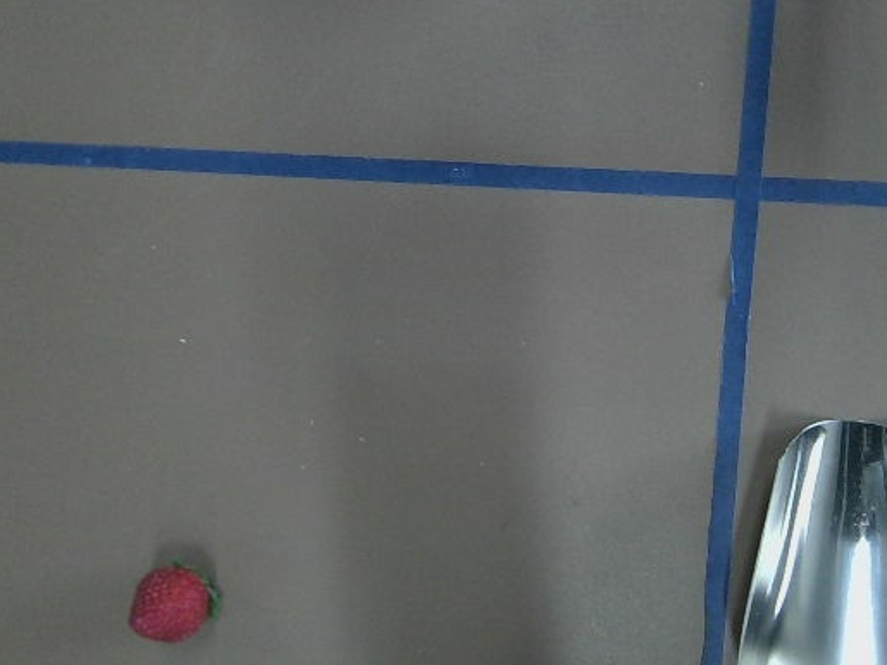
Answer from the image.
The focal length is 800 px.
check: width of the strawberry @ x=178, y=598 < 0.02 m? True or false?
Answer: false
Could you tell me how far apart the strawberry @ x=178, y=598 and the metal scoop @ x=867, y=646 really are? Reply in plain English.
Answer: About 0.285 m apart.
